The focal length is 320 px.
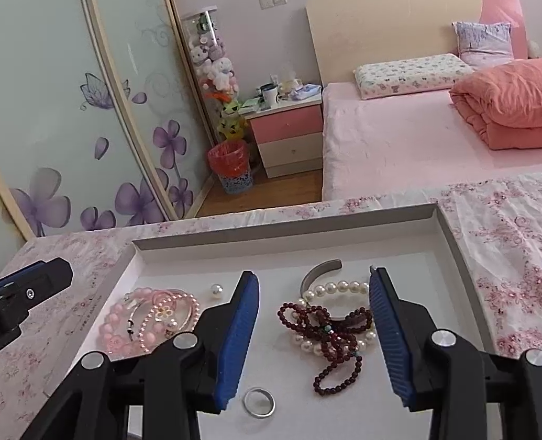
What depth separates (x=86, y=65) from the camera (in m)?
1.172

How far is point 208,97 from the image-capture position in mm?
2008

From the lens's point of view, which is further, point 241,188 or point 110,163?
point 241,188

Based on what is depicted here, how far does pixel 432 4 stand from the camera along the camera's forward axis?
1497 millimetres

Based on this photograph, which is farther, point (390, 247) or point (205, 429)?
point (390, 247)

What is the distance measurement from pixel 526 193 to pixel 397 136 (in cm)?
93.8

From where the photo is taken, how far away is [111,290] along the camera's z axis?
1.002ft

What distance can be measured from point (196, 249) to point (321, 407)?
0.208 m

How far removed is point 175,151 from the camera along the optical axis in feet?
6.108

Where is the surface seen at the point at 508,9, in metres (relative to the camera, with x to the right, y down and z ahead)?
(1.516, -1.380, 1.338)

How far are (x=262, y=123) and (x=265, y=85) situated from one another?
0.332m

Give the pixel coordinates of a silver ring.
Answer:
[258, 402]

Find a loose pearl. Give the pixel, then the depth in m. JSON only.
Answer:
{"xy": [216, 289], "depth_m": 0.286}

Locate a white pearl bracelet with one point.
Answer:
(341, 289)

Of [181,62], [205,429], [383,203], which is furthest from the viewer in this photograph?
[181,62]

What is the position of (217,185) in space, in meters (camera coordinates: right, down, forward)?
(-0.384, -0.236, 2.261)

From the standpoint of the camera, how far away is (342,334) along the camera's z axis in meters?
0.203

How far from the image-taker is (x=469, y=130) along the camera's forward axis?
3.374ft

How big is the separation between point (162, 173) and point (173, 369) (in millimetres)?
1766

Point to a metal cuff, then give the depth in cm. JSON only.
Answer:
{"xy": [320, 270], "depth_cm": 27.1}

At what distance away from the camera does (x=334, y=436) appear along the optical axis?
160mm
